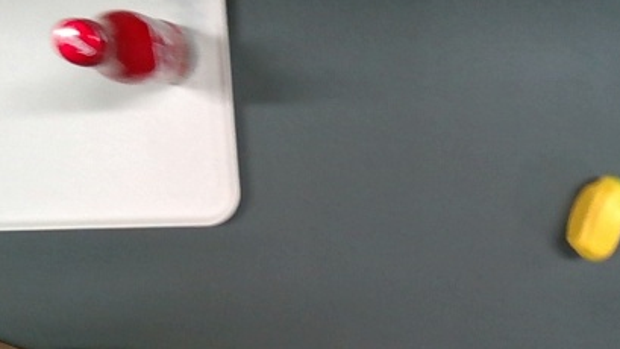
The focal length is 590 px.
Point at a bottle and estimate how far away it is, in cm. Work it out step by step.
Position in the image: (135, 49)
Endpoints: (122, 11), (122, 81)
Span in pixels = 81 - 11 = 70 px
True span ≈ 4.6 cm
Depth = focal length · true span / span in pixels = 590 · 4.6 / 70 = 38.8 cm
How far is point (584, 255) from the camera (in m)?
0.57
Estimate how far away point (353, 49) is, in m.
0.54
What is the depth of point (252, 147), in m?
0.56
